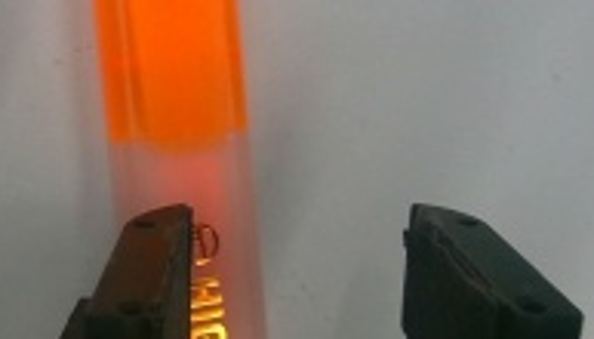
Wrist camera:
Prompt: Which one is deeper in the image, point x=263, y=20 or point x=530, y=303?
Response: Point x=263, y=20

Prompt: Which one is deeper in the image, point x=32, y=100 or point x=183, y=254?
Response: Point x=32, y=100

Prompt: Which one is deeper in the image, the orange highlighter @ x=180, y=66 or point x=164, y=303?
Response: The orange highlighter @ x=180, y=66

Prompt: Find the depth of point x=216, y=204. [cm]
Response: 10.6 cm

